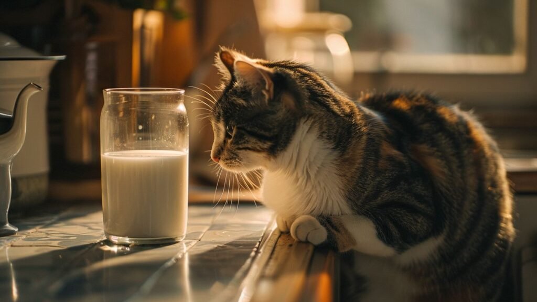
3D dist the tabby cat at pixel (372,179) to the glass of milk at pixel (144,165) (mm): 204
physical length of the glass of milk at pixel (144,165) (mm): 133
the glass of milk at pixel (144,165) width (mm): 73
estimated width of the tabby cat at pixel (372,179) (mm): 163
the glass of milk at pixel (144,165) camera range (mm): 838
